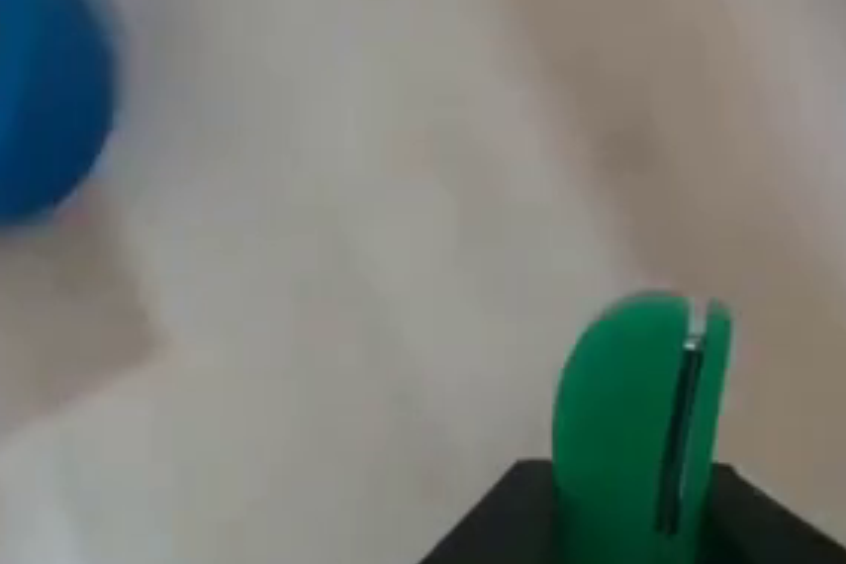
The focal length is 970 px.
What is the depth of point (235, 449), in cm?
18.5
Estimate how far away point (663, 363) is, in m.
0.099
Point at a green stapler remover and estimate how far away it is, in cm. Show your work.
Location: (636, 479)
Edge pixels: (554, 472), (707, 494)
Size in pixels = √((707 - 554)² + (494 - 472)²) = 155 px
Physical size ≈ 1.6 cm
Depth = focal length × physical size / size in pixels = 970 × 1.6 / 155 = 10.0 cm
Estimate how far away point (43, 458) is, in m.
0.195
